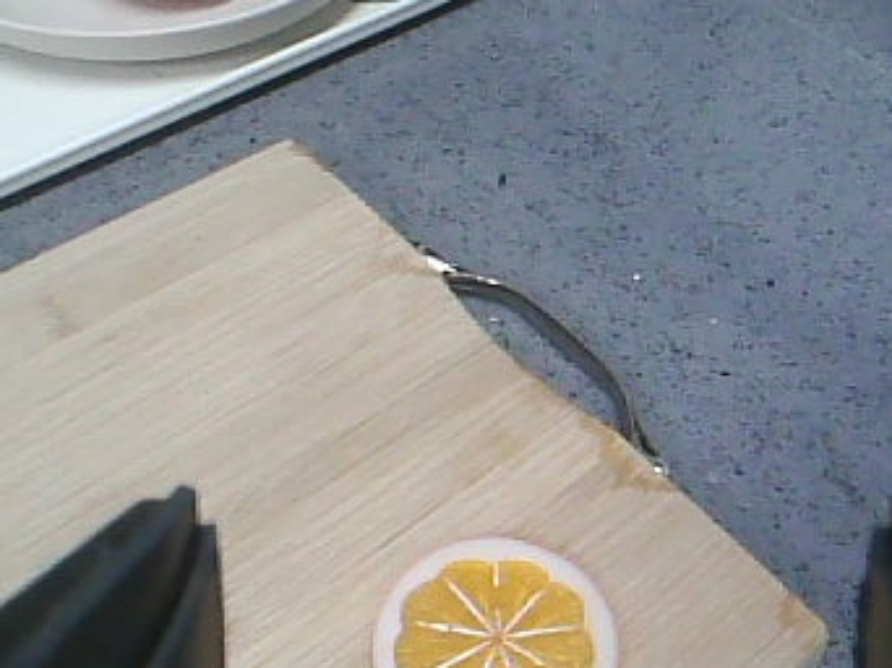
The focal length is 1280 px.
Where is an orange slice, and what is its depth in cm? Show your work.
Location: (494, 632)
Edge pixels: (374, 649), (616, 649)
Size in pixels = 616 − 374 = 242 px
Real size ≈ 5.8 cm
Depth = focal length × real size / size in pixels = 1280 × 5.8 / 242 = 30.7 cm
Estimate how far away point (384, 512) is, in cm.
33.5
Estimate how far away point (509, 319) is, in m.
0.402
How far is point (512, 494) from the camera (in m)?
0.341
